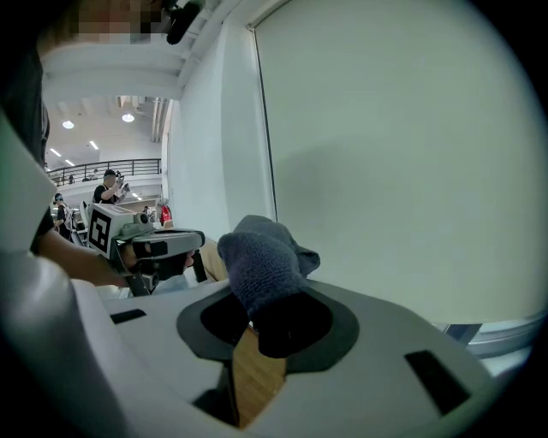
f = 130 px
Prompt: Let me know how far beyond the surface at column 350, row 298 the surface at column 253, row 189 sits along the viewing direction. Reply in plain English.
Response: It's 0.474 m farther away.

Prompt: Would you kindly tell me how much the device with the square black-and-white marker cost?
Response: I'm sorry, but the photo can't show what that device cost.

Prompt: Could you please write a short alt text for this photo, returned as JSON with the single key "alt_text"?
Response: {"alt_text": "Fisheye view from a gripper holding a dark bluish-grey fabric item, with a white wall, a handheld device bearing a black-and-white marker, and people in the background."}

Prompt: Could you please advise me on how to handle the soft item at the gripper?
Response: Please hold it with a gentle but secure grip, and lift it slowly so that the fabric doesn't slip or snag.

Prompt: In this picture, how far from the camera is the dark grey cloth located at column 261, row 256? Reply in plain English.
Response: 0.080 m or so.

